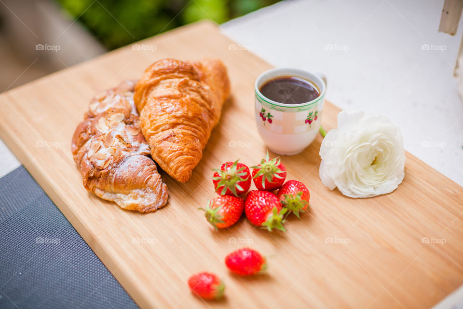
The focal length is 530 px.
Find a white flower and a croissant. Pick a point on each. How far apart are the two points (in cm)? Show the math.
White flower: at (362, 155), depth ~ 48.4 cm
Croissant: at (117, 153), depth ~ 49.7 cm
Gap in the image plane ~ 22.7 cm
Depth gap = 49.7 - 48.4 = 1.3 cm
Straight-line distance = sqrt(gap in the image plane**2 + depth gap**2) = sqrt(22.7**2 + 1.3**2) = 22.7 cm
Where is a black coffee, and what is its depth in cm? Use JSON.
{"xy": [290, 90], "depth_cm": 51.4}
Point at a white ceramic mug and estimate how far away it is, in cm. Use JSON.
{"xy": [289, 116], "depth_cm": 49.5}
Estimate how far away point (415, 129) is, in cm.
57.1
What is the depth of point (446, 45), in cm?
66.3
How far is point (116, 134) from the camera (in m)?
0.51
